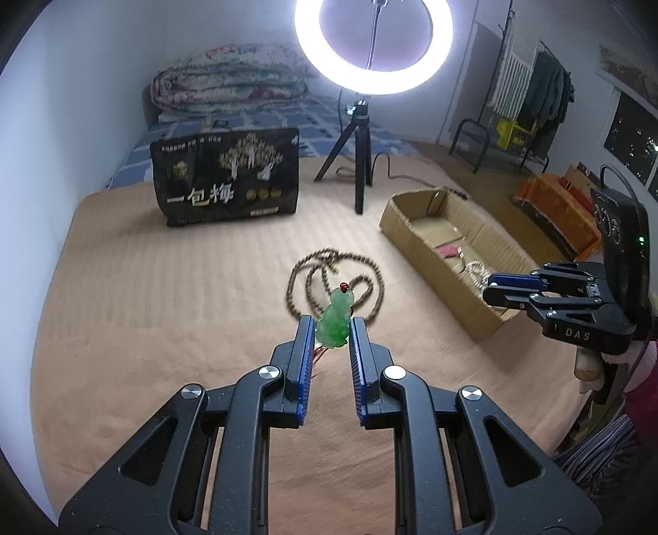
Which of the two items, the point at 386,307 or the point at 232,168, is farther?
the point at 232,168

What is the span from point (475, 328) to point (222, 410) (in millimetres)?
317

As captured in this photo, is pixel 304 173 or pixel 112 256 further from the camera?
pixel 304 173

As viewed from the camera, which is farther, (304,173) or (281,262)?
(304,173)

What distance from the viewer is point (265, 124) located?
792 mm

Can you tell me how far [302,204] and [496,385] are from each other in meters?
0.424

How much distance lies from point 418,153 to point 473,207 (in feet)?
1.072

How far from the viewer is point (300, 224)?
1.332ft

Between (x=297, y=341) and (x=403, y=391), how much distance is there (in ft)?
0.149

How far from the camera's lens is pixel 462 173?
62.72 inches

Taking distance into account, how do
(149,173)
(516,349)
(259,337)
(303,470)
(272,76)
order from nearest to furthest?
1. (303,470)
2. (259,337)
3. (516,349)
4. (149,173)
5. (272,76)

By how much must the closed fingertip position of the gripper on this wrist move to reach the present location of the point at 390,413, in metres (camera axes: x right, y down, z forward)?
(0.019, 0.012, -0.065)

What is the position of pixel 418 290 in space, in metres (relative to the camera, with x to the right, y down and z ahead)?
(0.124, 0.044, 0.340)

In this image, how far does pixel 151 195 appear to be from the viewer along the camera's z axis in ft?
1.341

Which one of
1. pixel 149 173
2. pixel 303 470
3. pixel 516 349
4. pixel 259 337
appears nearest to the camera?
pixel 303 470

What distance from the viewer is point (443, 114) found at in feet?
5.852

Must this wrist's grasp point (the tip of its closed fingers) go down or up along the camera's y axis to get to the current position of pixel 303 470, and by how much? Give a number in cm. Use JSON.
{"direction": "down", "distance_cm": 15.9}

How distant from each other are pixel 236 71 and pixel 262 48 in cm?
14.8

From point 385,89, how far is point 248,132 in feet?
0.761

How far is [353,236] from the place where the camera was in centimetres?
40.3

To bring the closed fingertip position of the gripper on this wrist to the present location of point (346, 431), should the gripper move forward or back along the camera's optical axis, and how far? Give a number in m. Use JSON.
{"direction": "forward", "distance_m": 0.075}

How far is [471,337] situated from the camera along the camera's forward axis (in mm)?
295

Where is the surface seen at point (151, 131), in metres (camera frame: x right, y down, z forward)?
(-0.722, -0.518, 0.734)

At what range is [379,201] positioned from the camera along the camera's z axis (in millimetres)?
496

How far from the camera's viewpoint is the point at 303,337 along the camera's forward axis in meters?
0.098

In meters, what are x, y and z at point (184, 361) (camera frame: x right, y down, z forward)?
(-0.157, 0.109, 0.223)

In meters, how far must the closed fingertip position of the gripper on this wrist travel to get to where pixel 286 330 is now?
0.157
